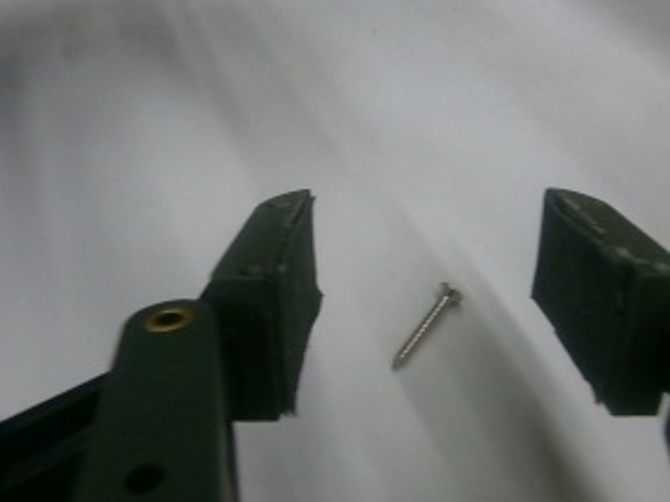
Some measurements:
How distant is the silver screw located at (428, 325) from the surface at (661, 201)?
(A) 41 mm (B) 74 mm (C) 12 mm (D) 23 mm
(B) 74 mm

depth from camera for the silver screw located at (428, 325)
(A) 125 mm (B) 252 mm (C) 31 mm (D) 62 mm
(A) 125 mm

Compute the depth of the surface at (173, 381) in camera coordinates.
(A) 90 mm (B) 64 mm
(B) 64 mm

